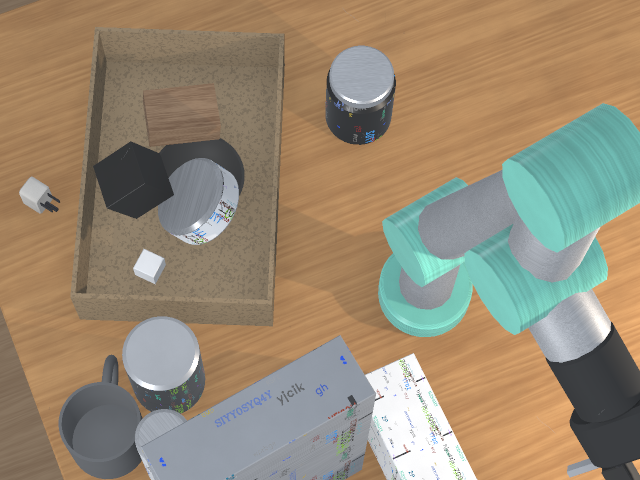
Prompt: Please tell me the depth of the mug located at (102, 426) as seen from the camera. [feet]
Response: 5.2

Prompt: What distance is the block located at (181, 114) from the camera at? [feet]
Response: 5.4

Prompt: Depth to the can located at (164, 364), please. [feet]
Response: 4.9

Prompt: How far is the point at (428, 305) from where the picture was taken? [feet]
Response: 5.2

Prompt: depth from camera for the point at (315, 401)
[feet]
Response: 4.2

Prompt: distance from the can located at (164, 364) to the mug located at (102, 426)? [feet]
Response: 0.4

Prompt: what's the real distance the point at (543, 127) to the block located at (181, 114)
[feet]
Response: 1.3

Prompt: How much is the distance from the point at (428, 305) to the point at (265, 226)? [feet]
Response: 0.7

